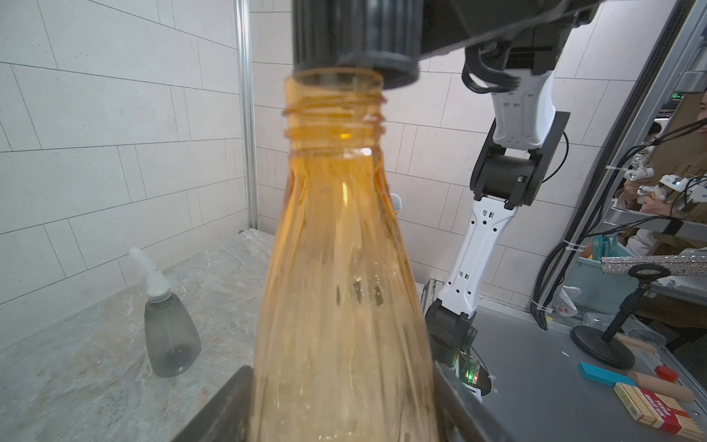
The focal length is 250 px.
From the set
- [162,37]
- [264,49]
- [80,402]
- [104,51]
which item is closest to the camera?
[80,402]

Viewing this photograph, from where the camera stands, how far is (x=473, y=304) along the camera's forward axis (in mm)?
446

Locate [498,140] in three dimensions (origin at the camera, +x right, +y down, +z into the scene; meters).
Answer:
(0.242, -0.133, 0.385)

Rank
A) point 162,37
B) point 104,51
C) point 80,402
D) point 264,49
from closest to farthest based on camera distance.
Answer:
point 80,402 < point 104,51 < point 162,37 < point 264,49

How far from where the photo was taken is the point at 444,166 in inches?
26.76

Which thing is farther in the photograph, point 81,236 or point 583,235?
point 583,235

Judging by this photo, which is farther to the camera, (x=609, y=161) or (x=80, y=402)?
(x=609, y=161)

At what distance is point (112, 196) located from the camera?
22.51 inches

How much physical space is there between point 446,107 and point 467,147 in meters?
0.113

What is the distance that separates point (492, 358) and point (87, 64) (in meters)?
1.022

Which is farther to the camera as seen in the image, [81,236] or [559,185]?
[559,185]

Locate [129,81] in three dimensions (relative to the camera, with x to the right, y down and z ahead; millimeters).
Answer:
(-474, -314, 549)

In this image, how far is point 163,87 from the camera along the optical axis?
610 millimetres

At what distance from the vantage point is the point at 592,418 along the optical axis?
1.517 ft

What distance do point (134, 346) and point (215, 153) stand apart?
53.1 cm

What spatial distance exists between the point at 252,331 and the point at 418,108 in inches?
26.14

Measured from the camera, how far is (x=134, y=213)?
620 millimetres

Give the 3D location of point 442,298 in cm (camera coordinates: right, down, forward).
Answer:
(18.9, 11.9, 47.0)

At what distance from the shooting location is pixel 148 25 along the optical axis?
55.5cm

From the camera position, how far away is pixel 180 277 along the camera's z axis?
67.3 cm

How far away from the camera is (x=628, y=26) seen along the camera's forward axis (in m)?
0.496

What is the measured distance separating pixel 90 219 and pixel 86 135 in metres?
0.168

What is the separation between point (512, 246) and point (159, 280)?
0.833m
